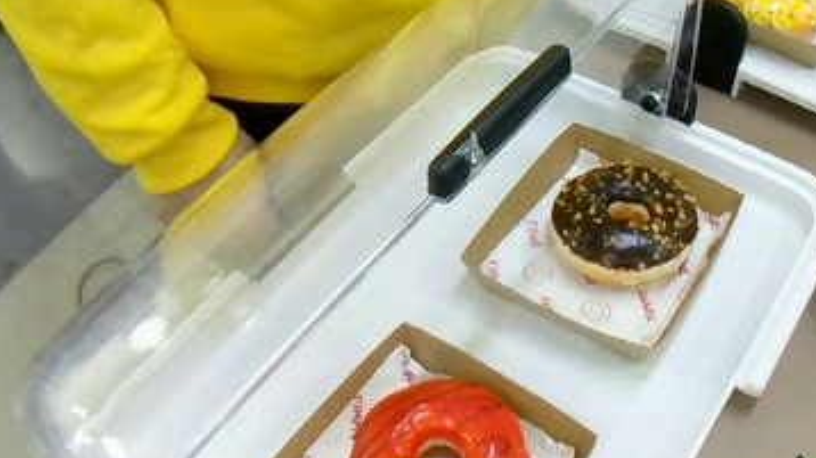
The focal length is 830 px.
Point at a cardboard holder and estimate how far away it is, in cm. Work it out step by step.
Pixel: (716, 197)
Endpoints: (512, 190), (701, 285)
Size in the image = √((701 − 512)² + (285 − 190)²) = 212 px
Real size ≈ 13.5 cm
Distance from the camera = focal length × real size / size in the image = 830 × 13.5 / 212 = 52.9 cm
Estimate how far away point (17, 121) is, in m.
2.007
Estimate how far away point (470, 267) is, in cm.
49.5
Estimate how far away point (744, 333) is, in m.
0.486
